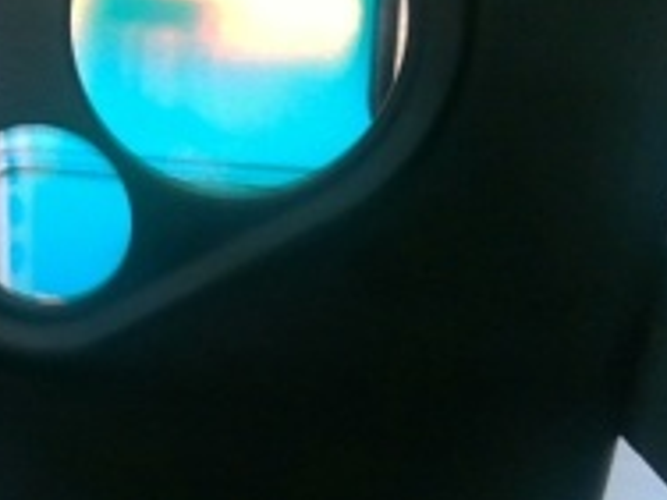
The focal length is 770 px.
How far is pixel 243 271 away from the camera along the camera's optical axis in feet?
0.259

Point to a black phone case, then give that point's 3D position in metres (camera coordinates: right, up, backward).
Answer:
(289, 349), at (-0.005, -0.010, -0.082)

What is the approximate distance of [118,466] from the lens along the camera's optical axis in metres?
0.084

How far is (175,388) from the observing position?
82 mm

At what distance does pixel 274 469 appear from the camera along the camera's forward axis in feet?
0.284

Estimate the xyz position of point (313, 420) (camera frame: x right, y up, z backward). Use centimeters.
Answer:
(-0.2, -1.8, -8.5)

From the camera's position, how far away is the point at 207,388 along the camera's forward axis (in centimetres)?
8.2

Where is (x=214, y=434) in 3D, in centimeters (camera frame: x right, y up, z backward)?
(-1.3, -2.0, -8.4)

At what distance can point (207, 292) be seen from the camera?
0.079 m

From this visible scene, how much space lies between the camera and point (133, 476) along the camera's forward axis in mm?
85

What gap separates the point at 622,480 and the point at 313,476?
3.64 inches

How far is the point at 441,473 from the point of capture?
90mm
